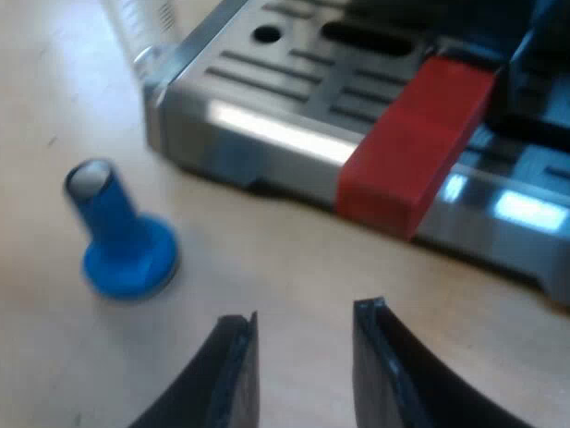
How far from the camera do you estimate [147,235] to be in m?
0.301

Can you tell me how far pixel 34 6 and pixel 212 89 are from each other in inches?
10.76

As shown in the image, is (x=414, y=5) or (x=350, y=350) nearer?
(x=350, y=350)

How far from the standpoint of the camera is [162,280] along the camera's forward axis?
30.4 cm

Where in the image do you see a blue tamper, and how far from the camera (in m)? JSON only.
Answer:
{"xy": [119, 236], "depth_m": 0.285}

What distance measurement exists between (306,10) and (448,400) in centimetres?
31.1

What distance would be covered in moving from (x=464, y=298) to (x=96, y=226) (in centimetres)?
18.6

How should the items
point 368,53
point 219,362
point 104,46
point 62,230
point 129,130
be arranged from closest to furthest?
1. point 219,362
2. point 368,53
3. point 62,230
4. point 129,130
5. point 104,46

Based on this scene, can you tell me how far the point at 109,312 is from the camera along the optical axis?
306 mm

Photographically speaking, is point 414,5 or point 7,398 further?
point 414,5

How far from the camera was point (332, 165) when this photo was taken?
11.17 inches

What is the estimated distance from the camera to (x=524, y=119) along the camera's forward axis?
0.913 ft

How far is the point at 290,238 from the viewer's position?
0.320 meters

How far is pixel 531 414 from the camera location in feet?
0.818

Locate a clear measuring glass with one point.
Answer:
[138, 18]

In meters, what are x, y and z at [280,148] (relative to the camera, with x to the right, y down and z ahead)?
(-0.002, -0.034, 0.294)

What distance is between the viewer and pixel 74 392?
0.281 meters

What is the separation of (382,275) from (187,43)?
182 millimetres

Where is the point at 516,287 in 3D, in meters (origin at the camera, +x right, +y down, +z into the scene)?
(0.118, 0.038, 0.286)
